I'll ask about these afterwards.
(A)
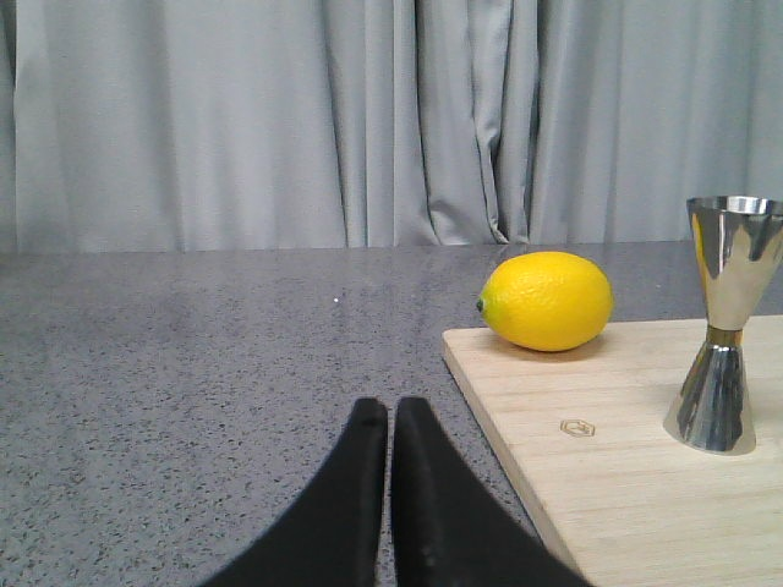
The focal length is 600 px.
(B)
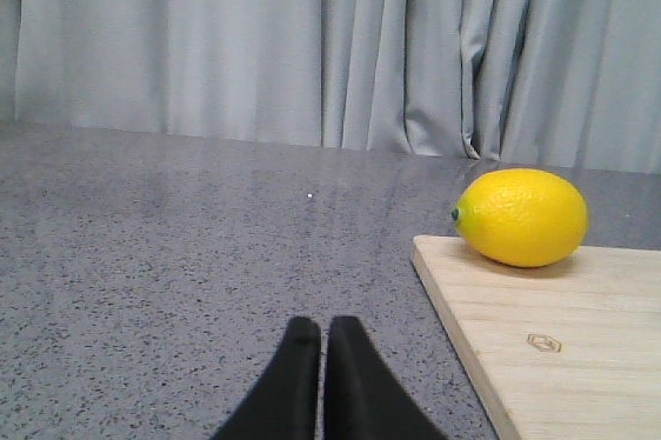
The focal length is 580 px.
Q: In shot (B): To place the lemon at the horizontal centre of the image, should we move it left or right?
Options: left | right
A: left
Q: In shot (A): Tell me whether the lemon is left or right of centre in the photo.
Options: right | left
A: right
